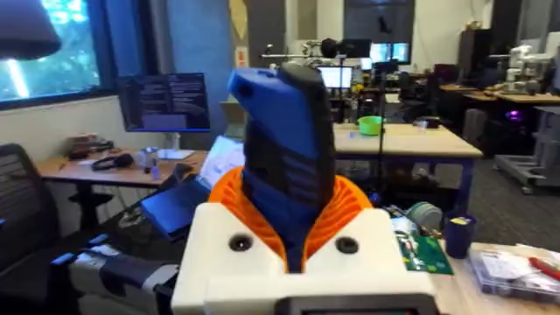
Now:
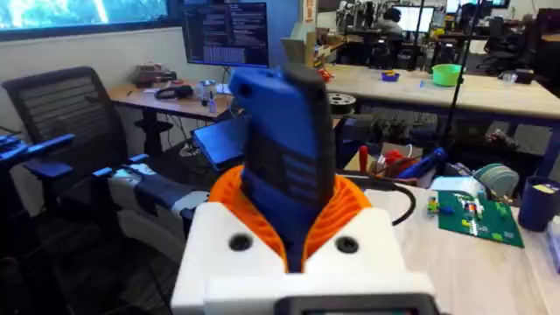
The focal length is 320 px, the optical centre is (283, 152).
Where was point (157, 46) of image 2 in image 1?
[90, 116]
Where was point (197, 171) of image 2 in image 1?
[141, 240]
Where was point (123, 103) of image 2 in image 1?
[55, 179]
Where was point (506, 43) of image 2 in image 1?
[414, 93]
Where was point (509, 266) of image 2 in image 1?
[444, 292]
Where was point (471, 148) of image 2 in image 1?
[401, 188]
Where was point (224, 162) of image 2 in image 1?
[176, 230]
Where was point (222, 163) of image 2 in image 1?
[174, 231]
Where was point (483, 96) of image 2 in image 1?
[403, 142]
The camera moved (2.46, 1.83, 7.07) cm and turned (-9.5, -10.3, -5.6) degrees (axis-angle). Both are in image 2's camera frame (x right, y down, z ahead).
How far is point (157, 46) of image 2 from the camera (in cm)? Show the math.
Match in image 1: (90, 116)
Lens distortion: small
With the camera's turn undone = (90, 116) rotated by (9.5, 10.3, 5.6) degrees = (163, 51)
Parallax in x = 163 - 157 = 6 px, too small to triangulate
Depth by eye: about 266.8 cm
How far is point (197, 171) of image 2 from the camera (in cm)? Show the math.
Match in image 1: (141, 240)
Lens distortion: small
With the camera's turn undone = (141, 240) rotated by (9.5, 10.3, 5.6) degrees = (204, 171)
Parallax in x = 204 - 197 = 7 px, too small to triangulate
Depth by eye: about 273.9 cm
